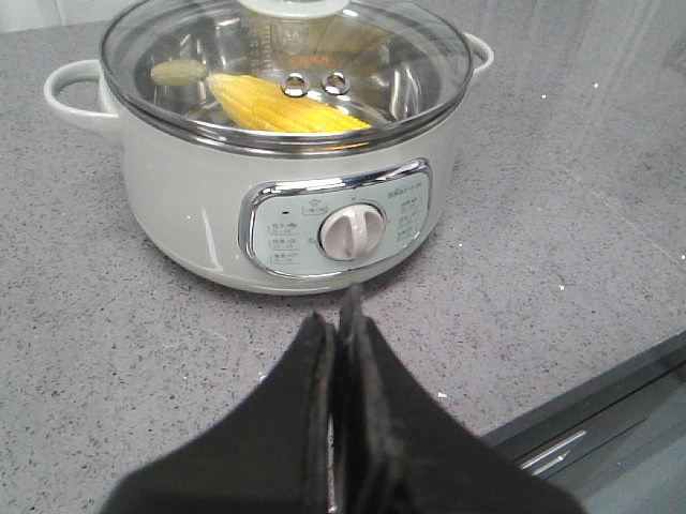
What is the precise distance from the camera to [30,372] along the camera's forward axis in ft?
1.050

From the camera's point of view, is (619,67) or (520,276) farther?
(619,67)

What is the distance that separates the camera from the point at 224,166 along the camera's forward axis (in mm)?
279

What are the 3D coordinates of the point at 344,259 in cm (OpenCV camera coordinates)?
(0.0, 1.6, 31.0)

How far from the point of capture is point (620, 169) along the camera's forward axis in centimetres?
50.1

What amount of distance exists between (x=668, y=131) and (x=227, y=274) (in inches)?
19.19

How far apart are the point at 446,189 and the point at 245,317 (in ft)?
0.537

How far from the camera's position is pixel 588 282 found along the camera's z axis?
39.9 centimetres

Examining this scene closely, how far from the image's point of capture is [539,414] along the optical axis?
1.104 ft

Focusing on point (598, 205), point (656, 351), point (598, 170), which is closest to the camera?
point (656, 351)

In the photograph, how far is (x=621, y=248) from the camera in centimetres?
42.7

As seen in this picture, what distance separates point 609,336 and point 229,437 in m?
0.359

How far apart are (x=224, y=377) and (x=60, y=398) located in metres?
0.093

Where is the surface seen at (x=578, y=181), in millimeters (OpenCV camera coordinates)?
(215, -48, 486)

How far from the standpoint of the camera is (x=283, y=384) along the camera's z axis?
87 mm

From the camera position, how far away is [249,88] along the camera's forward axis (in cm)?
40.0

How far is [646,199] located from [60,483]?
48.9cm

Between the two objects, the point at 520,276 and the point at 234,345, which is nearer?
the point at 234,345

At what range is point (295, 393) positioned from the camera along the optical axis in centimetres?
8.4

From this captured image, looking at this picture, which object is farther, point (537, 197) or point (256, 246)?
point (537, 197)

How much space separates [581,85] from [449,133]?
378 mm

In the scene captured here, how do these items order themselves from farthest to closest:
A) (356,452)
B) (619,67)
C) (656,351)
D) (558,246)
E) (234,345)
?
(619,67), (558,246), (656,351), (234,345), (356,452)

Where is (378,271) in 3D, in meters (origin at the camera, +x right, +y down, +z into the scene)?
(0.024, 0.026, 0.356)
